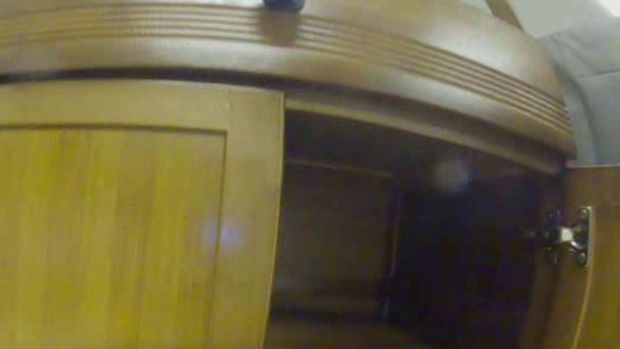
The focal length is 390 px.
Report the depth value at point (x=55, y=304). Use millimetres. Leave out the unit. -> 168
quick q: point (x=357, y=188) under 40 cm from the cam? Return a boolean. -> False
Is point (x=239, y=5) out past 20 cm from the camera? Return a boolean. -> True
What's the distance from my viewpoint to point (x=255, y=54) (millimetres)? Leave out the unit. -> 244
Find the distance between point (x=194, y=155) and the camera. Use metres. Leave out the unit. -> 0.210
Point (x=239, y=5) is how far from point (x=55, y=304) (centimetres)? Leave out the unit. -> 25.9
